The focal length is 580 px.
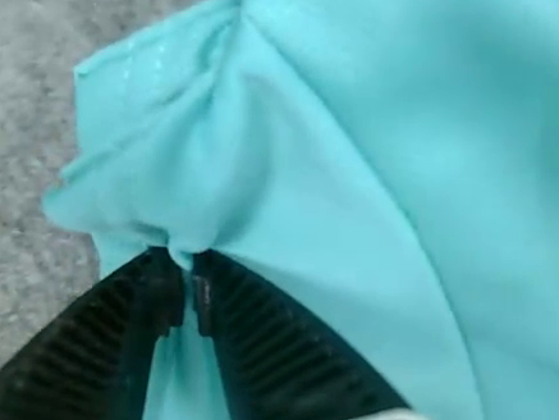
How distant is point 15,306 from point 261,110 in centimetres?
7.1

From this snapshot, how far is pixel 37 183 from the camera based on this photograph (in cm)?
10.9

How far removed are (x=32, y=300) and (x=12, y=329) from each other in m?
0.010

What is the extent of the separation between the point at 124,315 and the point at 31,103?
42mm

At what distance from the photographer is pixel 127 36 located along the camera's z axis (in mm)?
95

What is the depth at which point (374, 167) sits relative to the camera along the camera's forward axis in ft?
0.351

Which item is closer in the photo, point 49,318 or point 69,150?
point 69,150

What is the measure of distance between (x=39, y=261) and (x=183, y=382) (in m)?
0.041

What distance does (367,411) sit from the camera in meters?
0.087

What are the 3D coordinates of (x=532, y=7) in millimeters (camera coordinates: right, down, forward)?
(39, -31, 92)

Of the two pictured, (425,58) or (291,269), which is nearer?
(425,58)

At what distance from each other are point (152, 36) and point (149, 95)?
0.033 feet

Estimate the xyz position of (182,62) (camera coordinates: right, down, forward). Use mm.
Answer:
(-16, -25, 97)

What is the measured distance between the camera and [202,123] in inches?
4.01

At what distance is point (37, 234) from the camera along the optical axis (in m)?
0.115

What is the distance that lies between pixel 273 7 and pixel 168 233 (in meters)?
0.048

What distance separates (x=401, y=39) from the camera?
0.310ft

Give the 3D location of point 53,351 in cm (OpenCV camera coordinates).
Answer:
(-3.7, 2.3, 9.3)

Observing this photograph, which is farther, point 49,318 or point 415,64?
point 49,318

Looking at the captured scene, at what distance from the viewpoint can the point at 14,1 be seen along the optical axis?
0.300 feet

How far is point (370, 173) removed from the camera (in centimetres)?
10.8
